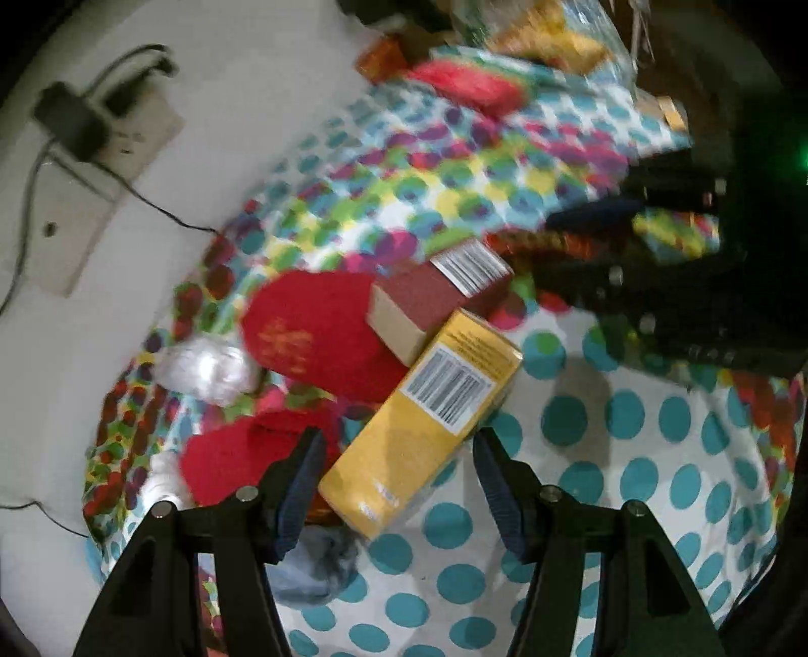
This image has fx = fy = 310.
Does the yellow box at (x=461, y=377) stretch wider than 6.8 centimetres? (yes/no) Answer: No
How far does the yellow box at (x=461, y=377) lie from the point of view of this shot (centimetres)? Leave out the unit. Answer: 10.2
